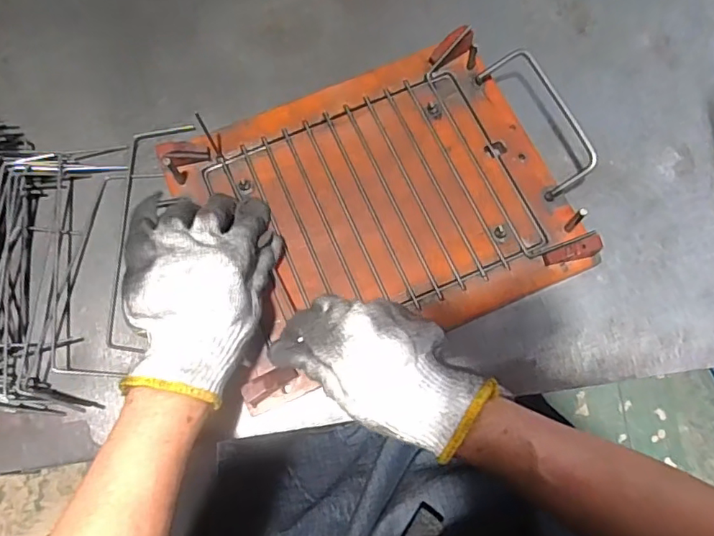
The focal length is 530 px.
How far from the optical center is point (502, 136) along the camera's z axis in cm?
46.9

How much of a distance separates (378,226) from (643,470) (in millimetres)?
256

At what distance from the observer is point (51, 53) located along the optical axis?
1.801 ft

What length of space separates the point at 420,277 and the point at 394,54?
9.05 inches

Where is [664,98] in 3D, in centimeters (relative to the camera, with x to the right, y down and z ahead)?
(28.6, -15.8, 49.2)

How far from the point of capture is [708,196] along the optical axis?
1.499 ft

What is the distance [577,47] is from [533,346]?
0.299m

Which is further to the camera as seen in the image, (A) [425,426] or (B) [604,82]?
(B) [604,82]

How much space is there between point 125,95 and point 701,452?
1177mm

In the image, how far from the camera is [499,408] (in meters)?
0.334

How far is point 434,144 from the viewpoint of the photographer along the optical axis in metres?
0.469

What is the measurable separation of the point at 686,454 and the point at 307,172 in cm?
101.1

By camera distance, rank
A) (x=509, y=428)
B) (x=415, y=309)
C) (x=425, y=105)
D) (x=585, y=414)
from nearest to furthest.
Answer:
(x=509, y=428), (x=415, y=309), (x=425, y=105), (x=585, y=414)

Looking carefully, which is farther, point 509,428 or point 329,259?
point 329,259

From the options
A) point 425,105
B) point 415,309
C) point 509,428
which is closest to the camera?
point 509,428

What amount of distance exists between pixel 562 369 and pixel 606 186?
6.64 inches

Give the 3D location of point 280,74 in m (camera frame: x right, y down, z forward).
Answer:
(-0.074, -0.189, 0.517)

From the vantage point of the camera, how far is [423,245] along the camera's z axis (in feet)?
1.450

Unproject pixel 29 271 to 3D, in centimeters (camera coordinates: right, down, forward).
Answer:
(-28.1, 0.3, 45.4)

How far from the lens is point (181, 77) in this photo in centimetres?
52.3

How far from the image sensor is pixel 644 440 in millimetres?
1041

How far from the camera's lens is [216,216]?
39.7cm

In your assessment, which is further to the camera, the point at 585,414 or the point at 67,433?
the point at 585,414
